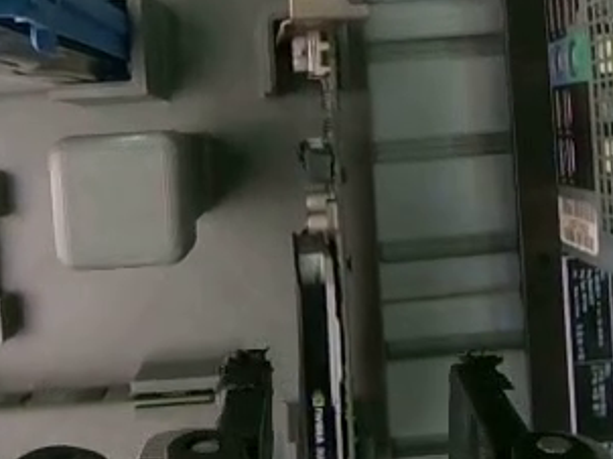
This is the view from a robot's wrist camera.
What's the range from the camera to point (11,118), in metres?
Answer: I'd say 0.309 metres.
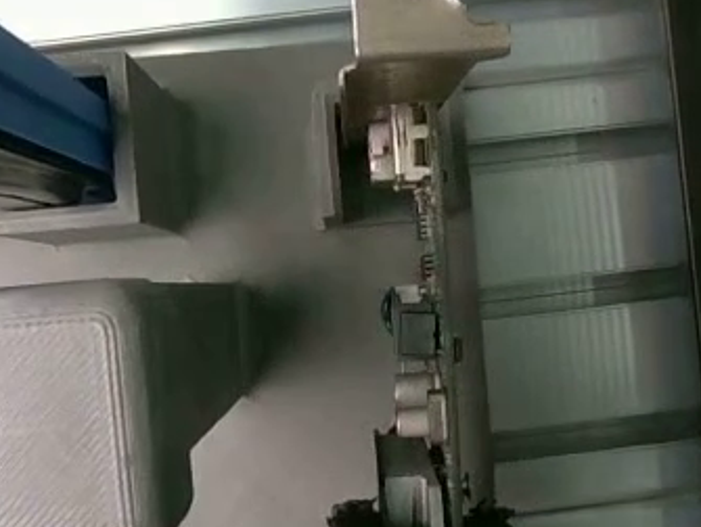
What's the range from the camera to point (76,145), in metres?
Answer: I'd say 0.164 metres.
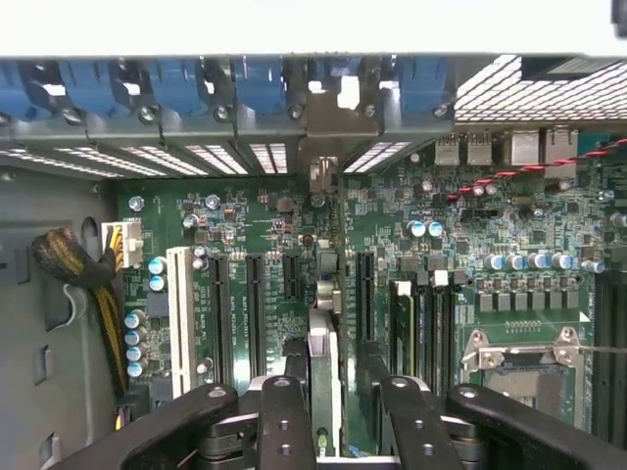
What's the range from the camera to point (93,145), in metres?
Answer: I'd say 0.114 metres.
